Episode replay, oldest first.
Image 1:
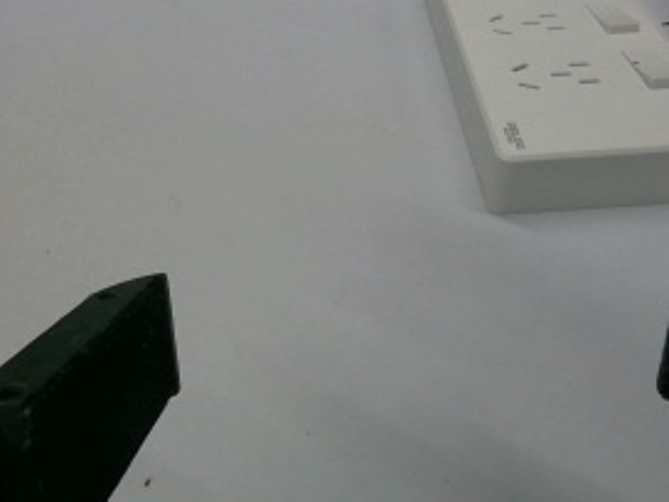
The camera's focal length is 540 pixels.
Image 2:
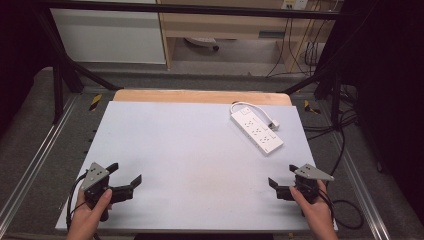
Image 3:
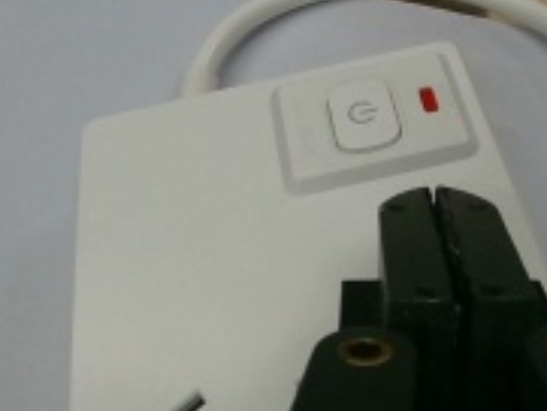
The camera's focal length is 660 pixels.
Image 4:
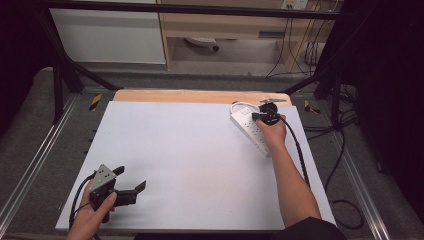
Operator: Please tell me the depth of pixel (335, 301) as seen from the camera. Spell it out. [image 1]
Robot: One hundred sixty-six millimetres
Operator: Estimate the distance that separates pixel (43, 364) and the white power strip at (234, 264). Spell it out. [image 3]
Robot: Fifty-four millimetres
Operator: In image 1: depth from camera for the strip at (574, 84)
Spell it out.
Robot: One hundred ninety-four millimetres
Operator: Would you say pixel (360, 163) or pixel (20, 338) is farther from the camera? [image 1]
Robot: Pixel (360, 163)
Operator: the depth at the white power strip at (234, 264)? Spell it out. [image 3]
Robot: One hundred twenty-one millimetres
